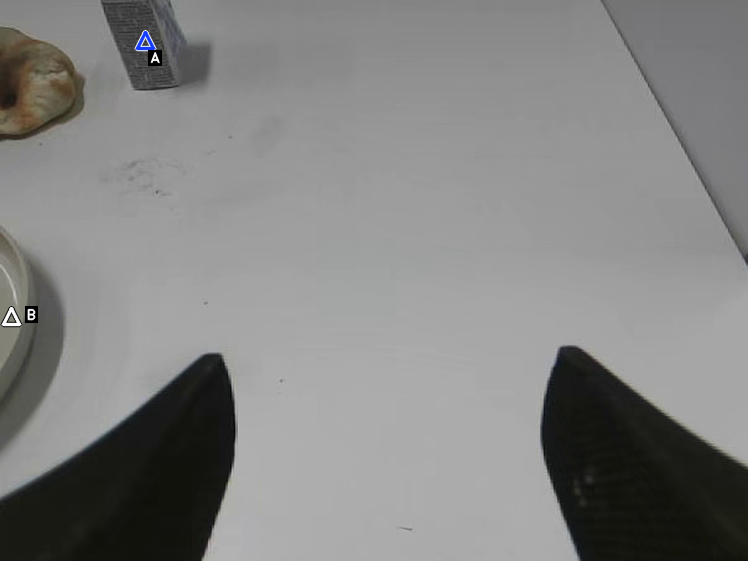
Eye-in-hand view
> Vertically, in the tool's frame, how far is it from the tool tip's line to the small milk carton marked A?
up by 1.7 inches
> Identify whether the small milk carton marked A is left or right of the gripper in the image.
left
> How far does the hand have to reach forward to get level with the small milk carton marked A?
roughly 16.0 inches
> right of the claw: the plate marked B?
nope
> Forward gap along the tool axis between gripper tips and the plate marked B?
roughly 9.0 inches
